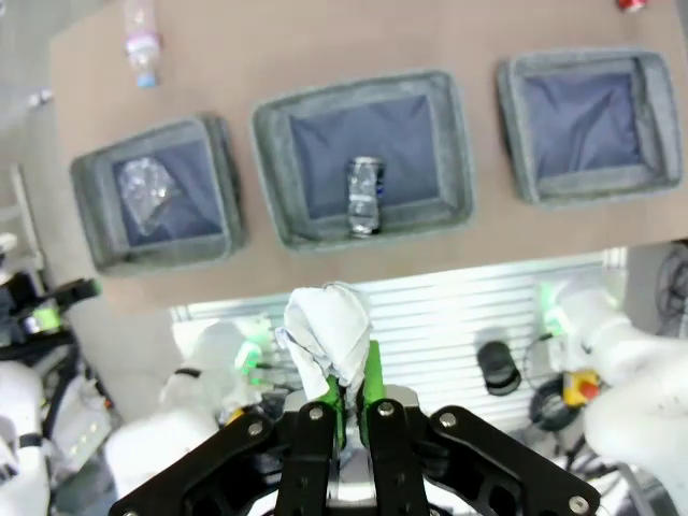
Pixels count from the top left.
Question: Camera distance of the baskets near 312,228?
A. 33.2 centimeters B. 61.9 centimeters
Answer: B

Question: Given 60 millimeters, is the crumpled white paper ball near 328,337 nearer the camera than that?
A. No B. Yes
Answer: A

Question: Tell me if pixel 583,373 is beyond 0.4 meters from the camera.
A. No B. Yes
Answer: B

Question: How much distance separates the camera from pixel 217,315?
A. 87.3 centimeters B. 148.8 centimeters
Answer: A

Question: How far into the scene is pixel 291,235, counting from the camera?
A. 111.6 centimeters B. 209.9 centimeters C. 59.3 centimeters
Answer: C

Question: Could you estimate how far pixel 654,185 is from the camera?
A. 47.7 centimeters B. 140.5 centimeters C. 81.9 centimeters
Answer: A

